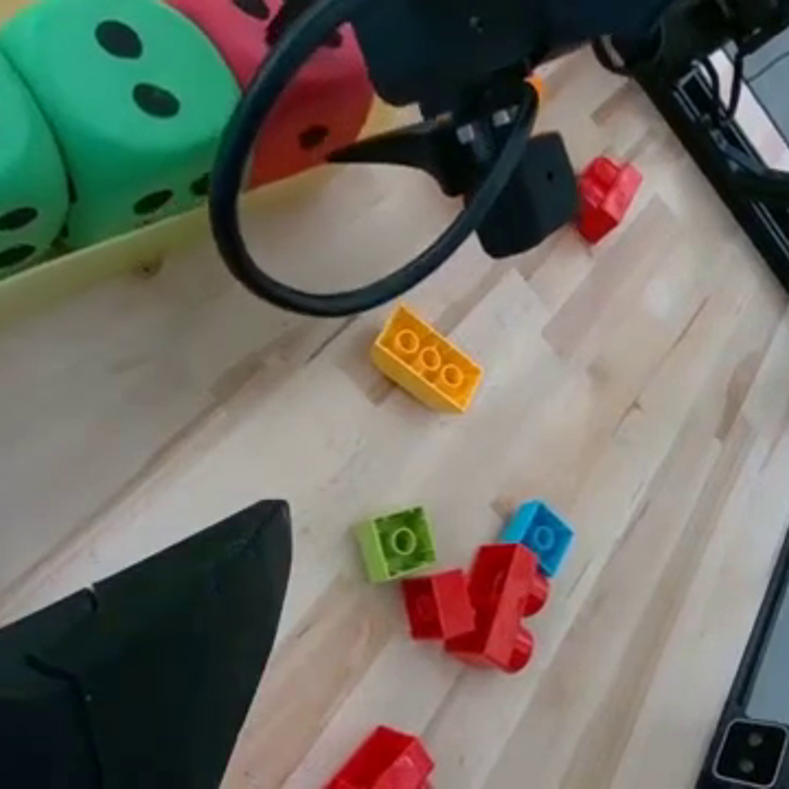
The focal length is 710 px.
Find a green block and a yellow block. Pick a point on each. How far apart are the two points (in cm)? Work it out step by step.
Green block: at (395, 535), depth ~ 36.2 cm
Yellow block: at (415, 353), depth ~ 39.8 cm
Gap in the image plane ~ 9.5 cm
Depth gap = 39.8 - 36.2 = 3.6 cm
Distance = sqrt(gap in the image plane**2 + depth gap**2) = sqrt(9.5**2 + 3.6**2) = 10.2 cm
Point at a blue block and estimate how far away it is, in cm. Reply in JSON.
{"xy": [538, 527], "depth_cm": 40.8}
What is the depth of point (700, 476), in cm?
53.9
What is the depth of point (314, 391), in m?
0.374
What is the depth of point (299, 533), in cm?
34.9
